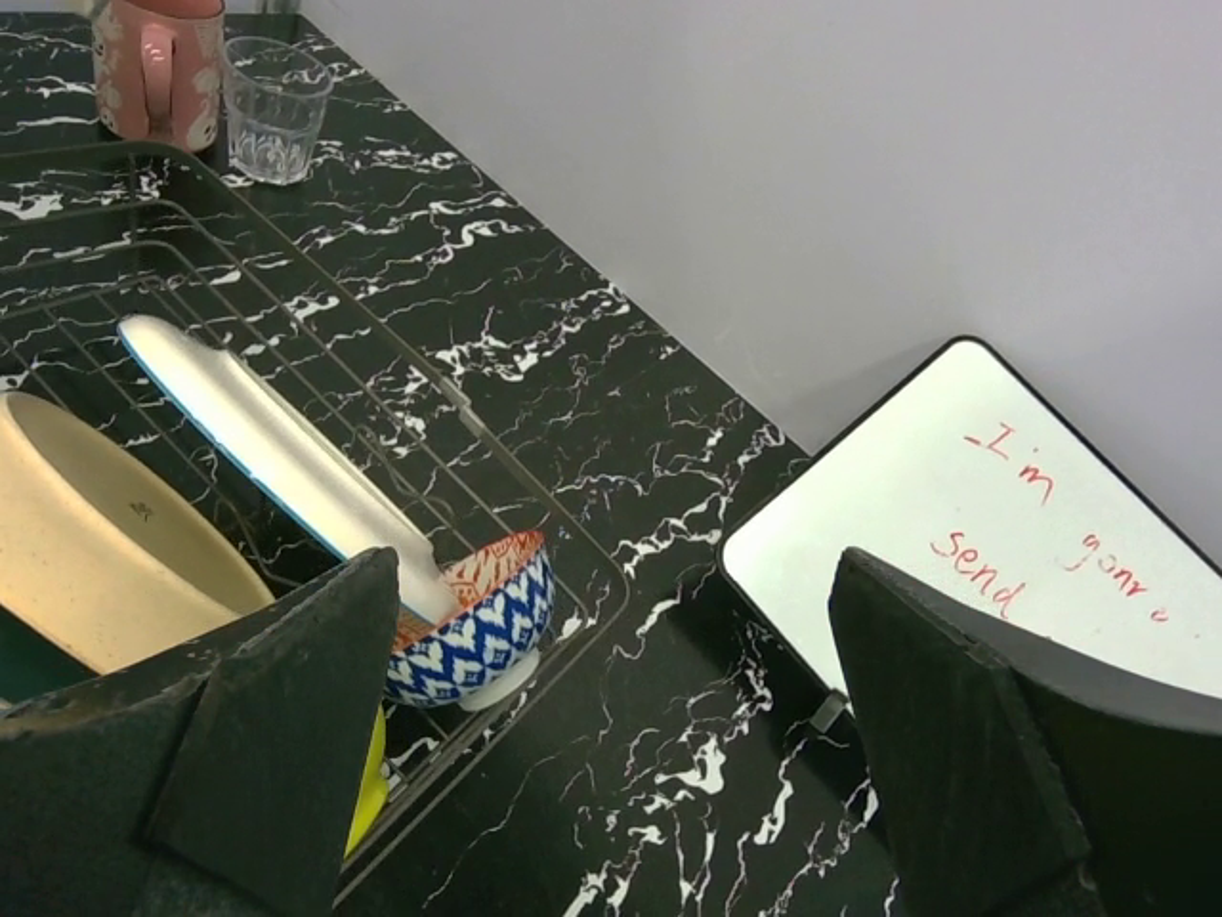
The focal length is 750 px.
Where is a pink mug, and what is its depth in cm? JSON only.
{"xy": [155, 46], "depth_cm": 52.0}
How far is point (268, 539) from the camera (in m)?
0.45
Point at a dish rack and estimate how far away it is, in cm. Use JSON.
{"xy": [117, 230], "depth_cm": 54.4}
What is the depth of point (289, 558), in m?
0.45
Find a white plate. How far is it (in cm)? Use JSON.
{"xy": [222, 396], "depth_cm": 27.9}
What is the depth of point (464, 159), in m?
0.81
